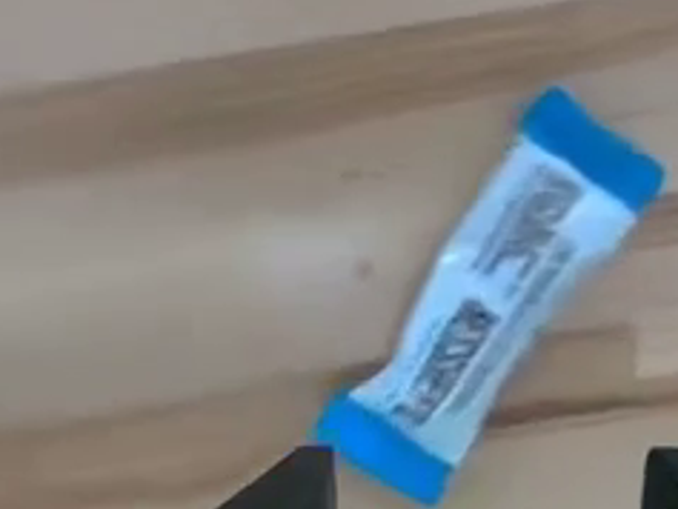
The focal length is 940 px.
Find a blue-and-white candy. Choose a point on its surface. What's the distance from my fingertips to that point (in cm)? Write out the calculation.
Where the fingertips would meet: at (517, 504), depth ≈ 10.9 cm
Blue-and-white candy: at (490, 327), depth ≈ 20.5 cm
Ahead = object depth − fingertip depth = 20.5 − 10.9 = 9.6 cm
Right of the fingertips ≈ 0.3 cm
Down from the fingertips ≈ -2.2 cm
Straight-line distance = √(ahead² + right² + down²) = √(9.6² + 0.3² + (-2.2)²) = 9.9 cm
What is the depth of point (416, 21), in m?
0.195
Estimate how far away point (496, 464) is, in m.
0.231
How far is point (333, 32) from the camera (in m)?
0.195
